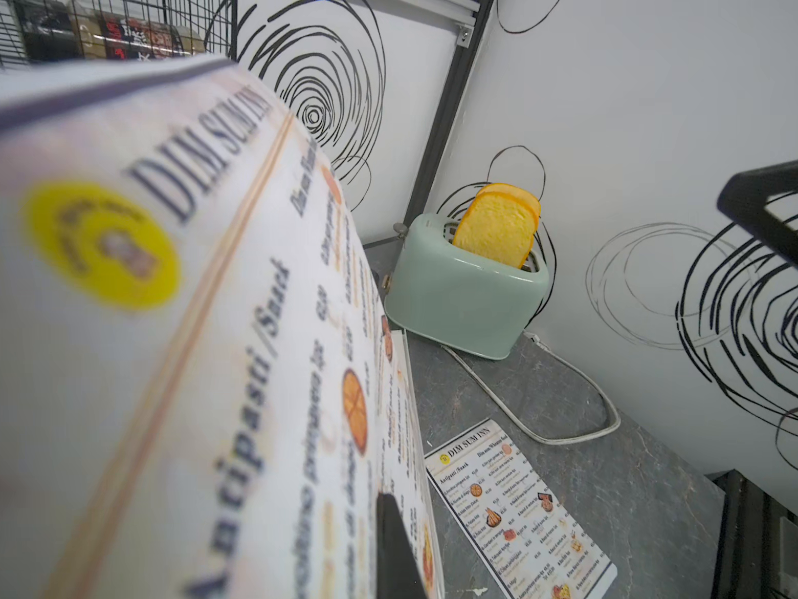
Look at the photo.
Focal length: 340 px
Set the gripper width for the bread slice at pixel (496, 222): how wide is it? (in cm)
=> My estimate is 10.2 cm.
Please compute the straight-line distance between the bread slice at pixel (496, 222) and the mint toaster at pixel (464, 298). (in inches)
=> That's roughly 4.4 in.
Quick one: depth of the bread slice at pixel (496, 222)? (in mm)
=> That's 489 mm.
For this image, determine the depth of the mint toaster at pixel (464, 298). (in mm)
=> About 519 mm from the camera.
